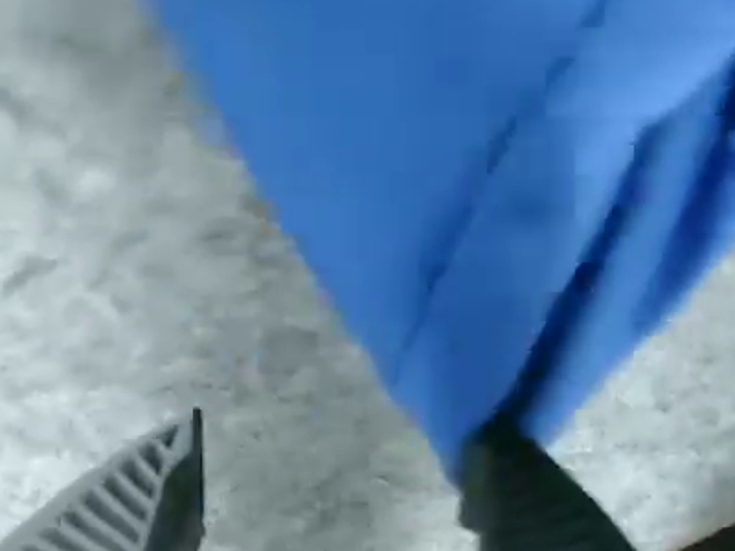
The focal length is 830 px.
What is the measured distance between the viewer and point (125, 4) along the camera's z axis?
0.140m

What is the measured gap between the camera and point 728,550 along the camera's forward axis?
0.243 meters

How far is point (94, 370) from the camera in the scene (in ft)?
0.586

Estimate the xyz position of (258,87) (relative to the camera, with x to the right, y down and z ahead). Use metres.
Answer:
(-0.019, -0.032, 0.140)

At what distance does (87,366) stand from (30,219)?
0.122 ft

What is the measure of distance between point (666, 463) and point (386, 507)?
0.237 feet

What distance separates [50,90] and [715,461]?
0.185 metres

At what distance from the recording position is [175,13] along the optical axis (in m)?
0.136

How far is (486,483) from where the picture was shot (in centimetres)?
11.2

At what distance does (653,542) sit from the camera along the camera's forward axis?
23.9 centimetres

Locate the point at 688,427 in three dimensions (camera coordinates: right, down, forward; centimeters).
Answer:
(7.9, 3.8, 21.5)

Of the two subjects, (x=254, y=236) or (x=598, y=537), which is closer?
(x=598, y=537)

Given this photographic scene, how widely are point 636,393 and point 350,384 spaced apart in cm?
7.0

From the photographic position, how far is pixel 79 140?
151mm

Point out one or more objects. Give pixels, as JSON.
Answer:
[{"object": "blue shirt", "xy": [465, 127]}]

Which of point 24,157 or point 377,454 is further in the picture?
point 377,454

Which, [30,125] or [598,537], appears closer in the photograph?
[598,537]

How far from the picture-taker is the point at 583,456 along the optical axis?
216 millimetres
